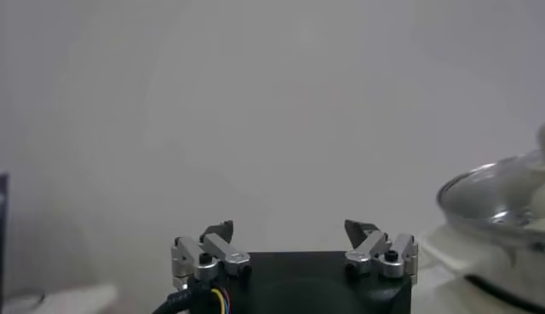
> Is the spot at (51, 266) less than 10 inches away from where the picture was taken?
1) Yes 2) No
2
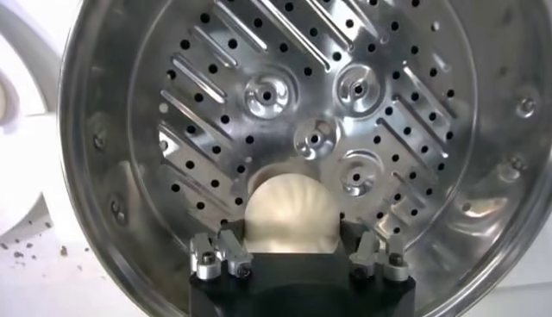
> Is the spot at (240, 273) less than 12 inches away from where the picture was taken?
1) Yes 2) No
1
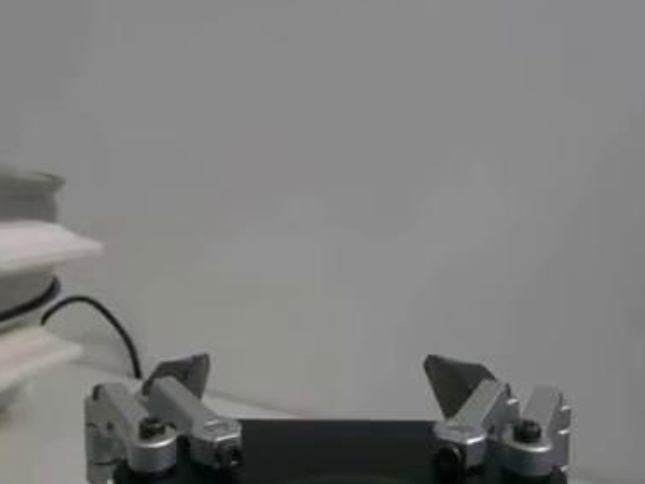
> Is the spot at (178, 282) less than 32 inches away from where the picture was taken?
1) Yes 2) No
1
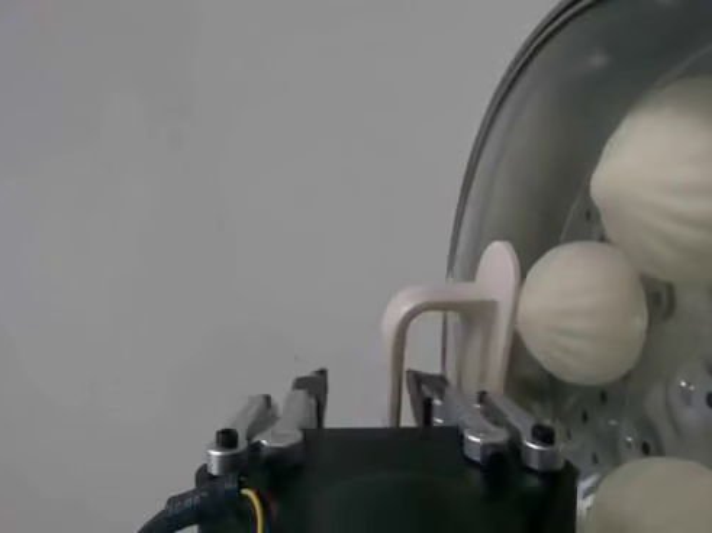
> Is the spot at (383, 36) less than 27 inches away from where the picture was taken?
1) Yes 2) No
1
